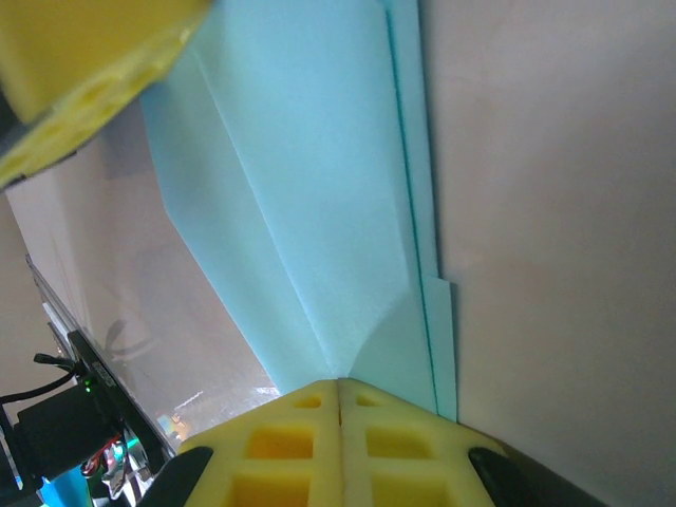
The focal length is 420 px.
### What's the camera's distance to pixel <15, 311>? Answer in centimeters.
57

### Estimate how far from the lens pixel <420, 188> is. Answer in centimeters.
6

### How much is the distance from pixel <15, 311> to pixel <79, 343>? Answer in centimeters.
25

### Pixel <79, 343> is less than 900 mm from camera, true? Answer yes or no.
yes

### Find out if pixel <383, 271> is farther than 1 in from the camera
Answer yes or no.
yes

